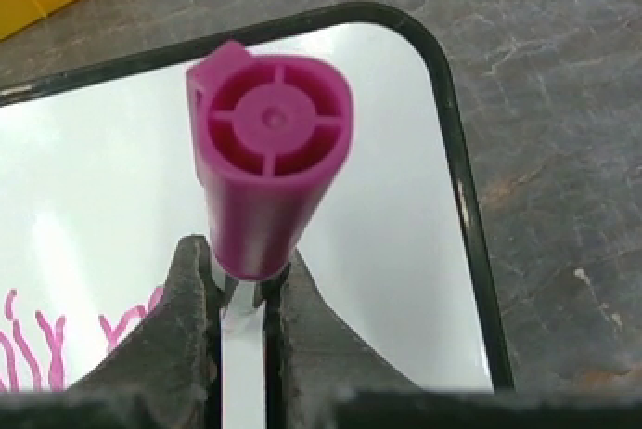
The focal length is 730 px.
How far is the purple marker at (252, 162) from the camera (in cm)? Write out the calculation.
True size ≈ 1.4 cm
Opposite edges: (198, 168), (347, 152)
Size in the image = √((347 − 198)² + (168 − 152)²) = 150 px
Depth = focal length × true size / size in the image = 730 × 1.4 / 150 = 6.8 cm
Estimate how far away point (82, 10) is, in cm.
48.3
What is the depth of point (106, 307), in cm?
21.7
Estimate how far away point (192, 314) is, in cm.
10.6
